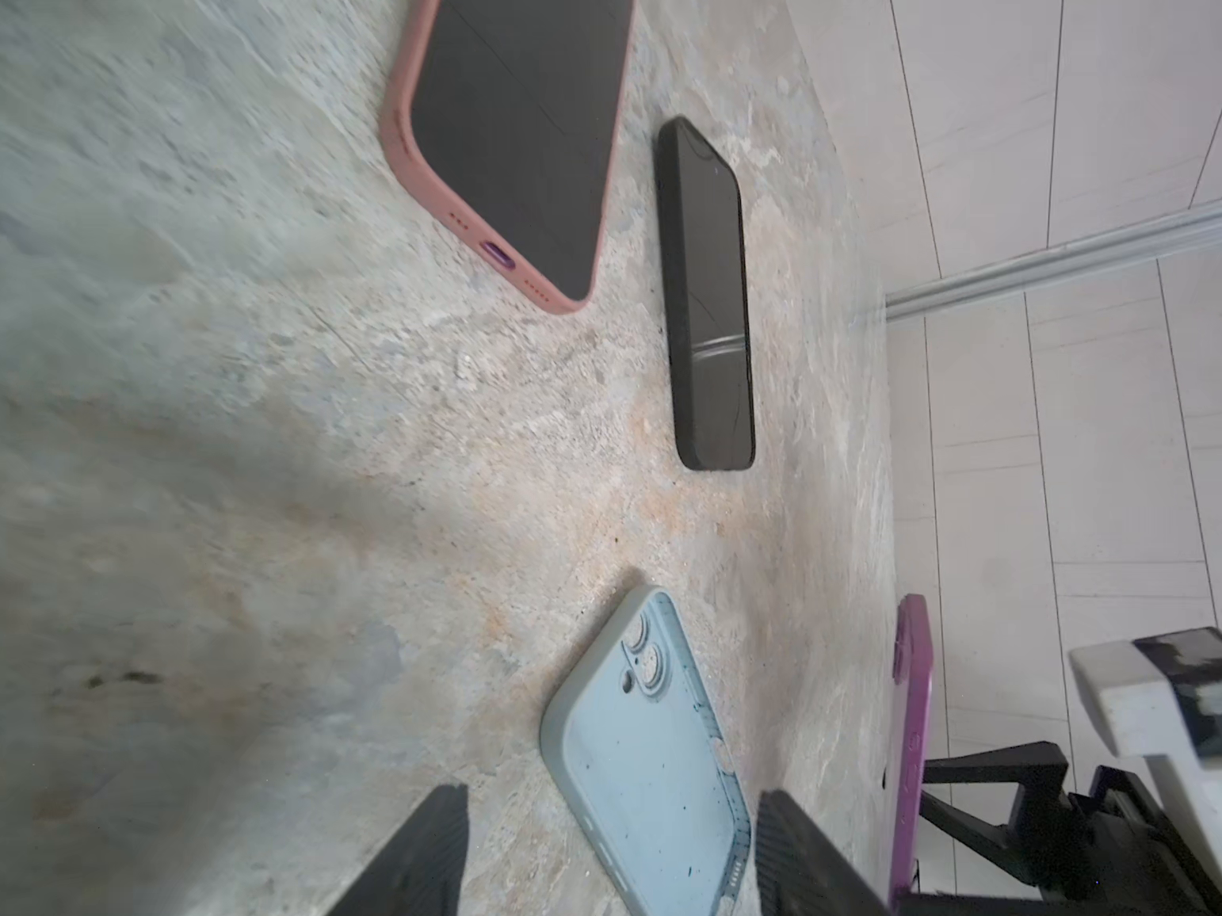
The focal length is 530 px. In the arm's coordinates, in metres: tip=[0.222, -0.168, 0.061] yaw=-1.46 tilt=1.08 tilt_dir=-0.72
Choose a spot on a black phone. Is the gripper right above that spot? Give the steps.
Black phone: pixel (706, 303)
Where the gripper would land: (414, 763)
Gap right in the image ≈ 0.133 m
Gap up in the image ≈ 0.166 m
Image right, in the arm's axes = (cos(yaw), sin(yaw)) = (cos(-1.46), sin(-1.46)) = (0.111, -0.994)
Image up, in the arm's axes = (-sin(yaw), cos(yaw)) = (0.994, 0.111)
Move = gap right · image right + gap up · image up = 0.133 · (0.111, -0.994) + 0.166 · (0.994, 0.111) = (0.180, -0.114) m
New position = tip + move = (0.222, -0.168) + (0.180, -0.114) = (0.402, -0.282) m
Distance to move = √(0.180² + (-0.114)²) = 0.213 m
Lined up (within 0.02 m)? 0.213 ≥ 0.02, so no
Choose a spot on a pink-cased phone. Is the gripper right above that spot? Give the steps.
Pink-cased phone: pixel (514, 139)
Where the gripper would land: (414, 763)
Gap right in the image ≈ 0.012 m
Gap up in the image ≈ 0.159 m
Image right, in the arm's axes = (cos(yaw), sin(yaw)) = (cos(-1.46), sin(-1.46)) = (0.111, -0.994)
Image up, in the arm's axes = (-sin(yaw), cos(yaw)) = (0.994, 0.111)
Move = gap right · image right + gap up · image up = 0.012 · (0.111, -0.994) + 0.159 · (0.994, 0.111) = (0.159, 0.006) m
New position = tip + move = (0.222, -0.168) + (0.159, 0.006) = (0.381, -0.162) m
Distance to move = √(0.159² + 0.006²) = 0.159 m
Lined up (within 0.02 m)? 0.159 ≥ 0.02, so no
